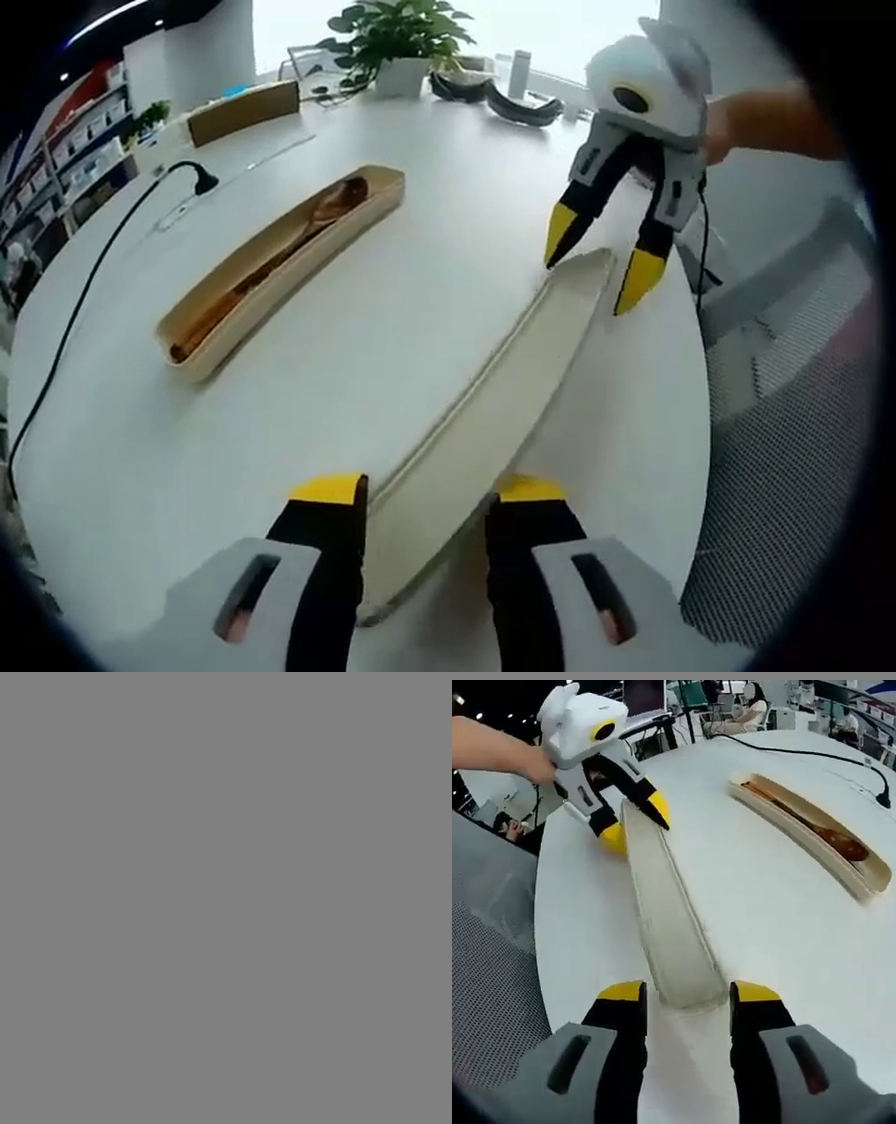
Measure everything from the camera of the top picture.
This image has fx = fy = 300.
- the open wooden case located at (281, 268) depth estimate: 6 in
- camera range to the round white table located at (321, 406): 5 in
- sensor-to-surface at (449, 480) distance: 4 in
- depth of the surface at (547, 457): 5 in
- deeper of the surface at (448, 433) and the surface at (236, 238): The surface at (236, 238)
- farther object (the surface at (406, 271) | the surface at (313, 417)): The surface at (406, 271)
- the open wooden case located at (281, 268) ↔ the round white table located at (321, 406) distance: 3 in
